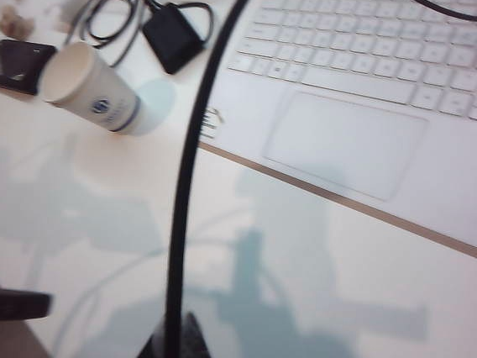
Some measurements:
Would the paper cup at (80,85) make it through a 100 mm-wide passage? yes
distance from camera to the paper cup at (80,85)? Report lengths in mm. 370 mm
